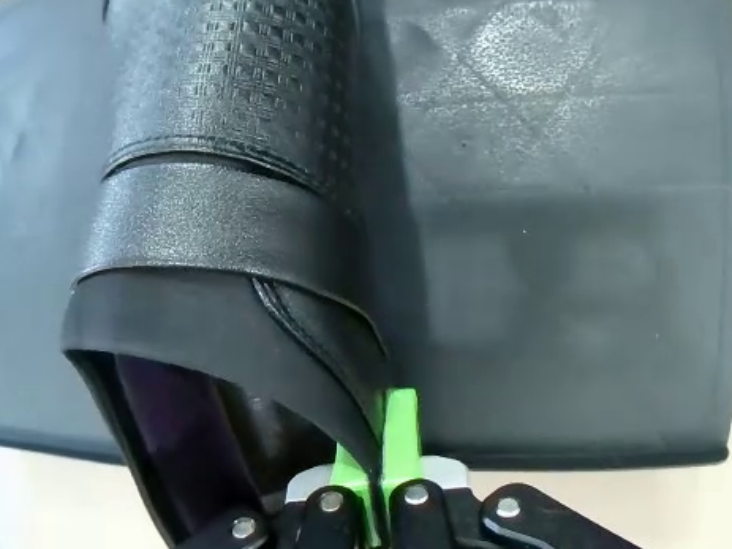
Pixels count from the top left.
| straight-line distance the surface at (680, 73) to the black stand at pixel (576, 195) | 60 mm |
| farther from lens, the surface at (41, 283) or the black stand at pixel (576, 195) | the surface at (41, 283) |
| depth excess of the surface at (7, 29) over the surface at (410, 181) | 31 mm |
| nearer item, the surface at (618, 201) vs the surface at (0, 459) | the surface at (618, 201) |
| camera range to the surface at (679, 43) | 171 mm |
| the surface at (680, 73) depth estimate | 173 mm |
